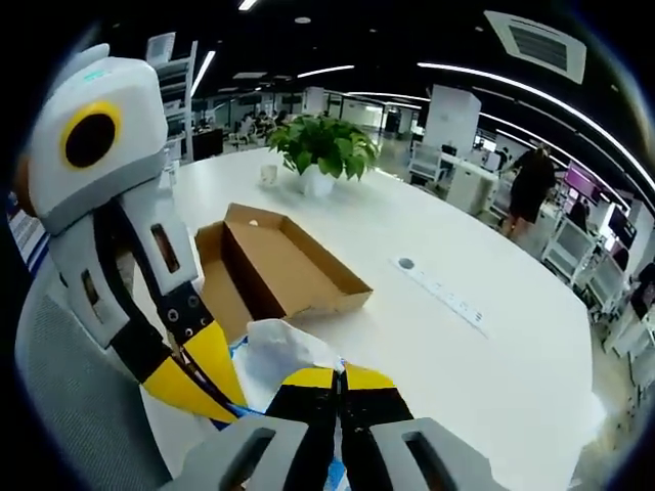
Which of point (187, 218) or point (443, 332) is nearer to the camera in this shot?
point (443, 332)

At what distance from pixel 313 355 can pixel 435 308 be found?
1.184 feet

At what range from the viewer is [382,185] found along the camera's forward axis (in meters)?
0.961

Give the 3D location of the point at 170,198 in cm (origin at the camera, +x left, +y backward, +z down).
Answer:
(8.4, -8.2, -3.2)

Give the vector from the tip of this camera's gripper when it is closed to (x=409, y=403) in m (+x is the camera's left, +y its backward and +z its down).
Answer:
(-0.091, -0.118, 0.143)

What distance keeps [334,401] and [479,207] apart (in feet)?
11.597

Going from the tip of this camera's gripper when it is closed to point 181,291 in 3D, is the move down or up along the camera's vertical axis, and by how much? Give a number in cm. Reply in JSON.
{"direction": "up", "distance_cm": 4.2}

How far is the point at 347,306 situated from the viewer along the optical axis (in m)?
0.323

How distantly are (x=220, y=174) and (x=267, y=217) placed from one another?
75.0 centimetres

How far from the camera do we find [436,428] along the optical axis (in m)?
0.046

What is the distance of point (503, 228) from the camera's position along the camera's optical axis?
7.038ft

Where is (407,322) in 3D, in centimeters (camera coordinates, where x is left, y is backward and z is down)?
(-12.6, -36.4, 10.8)

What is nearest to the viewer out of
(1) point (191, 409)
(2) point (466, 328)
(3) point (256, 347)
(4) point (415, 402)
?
(1) point (191, 409)

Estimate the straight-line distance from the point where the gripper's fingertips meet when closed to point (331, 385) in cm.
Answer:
4.9

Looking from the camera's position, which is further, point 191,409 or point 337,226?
point 337,226

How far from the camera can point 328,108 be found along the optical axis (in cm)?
531.1

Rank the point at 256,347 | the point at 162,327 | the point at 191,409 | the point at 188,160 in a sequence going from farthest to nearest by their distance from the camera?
the point at 188,160, the point at 162,327, the point at 256,347, the point at 191,409

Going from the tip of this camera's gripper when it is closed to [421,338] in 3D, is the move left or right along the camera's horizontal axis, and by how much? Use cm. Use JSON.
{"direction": "right", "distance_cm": 13.3}

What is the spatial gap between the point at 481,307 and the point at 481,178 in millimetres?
2786

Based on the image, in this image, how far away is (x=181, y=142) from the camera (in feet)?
5.104

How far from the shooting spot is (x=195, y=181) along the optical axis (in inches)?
34.33

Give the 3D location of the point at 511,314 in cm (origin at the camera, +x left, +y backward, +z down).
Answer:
(-42.1, -39.0, 12.6)

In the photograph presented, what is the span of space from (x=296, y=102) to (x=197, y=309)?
6.930m

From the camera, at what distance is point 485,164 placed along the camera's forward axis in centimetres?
386.1

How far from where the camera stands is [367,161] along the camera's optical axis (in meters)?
0.686

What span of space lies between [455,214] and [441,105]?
5.190 m

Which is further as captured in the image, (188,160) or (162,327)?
(188,160)
